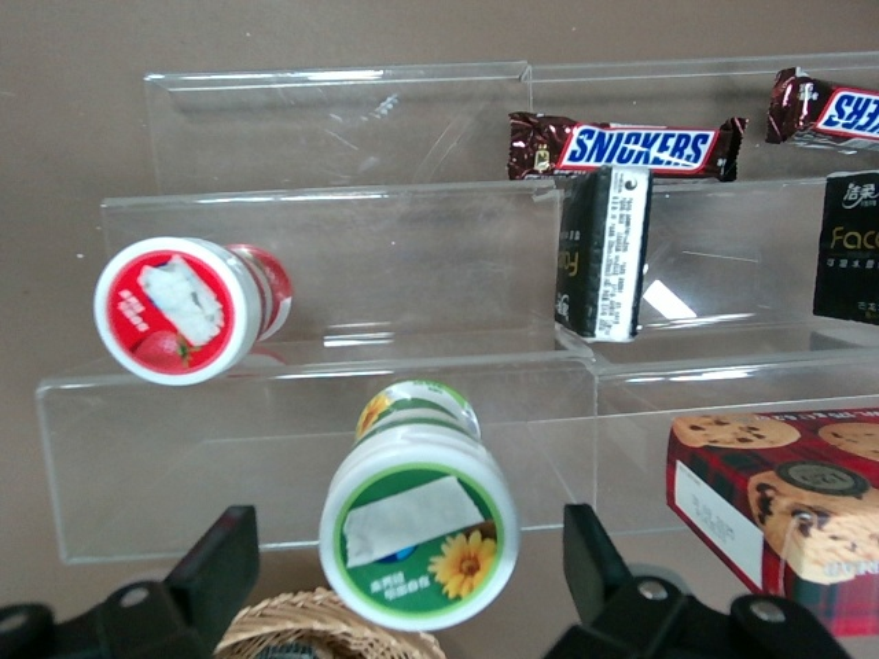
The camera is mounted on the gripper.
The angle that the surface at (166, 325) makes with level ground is 1 degree.
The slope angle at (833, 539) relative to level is 4 degrees.
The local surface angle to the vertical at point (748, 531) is 1 degree.
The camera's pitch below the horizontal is 82 degrees.
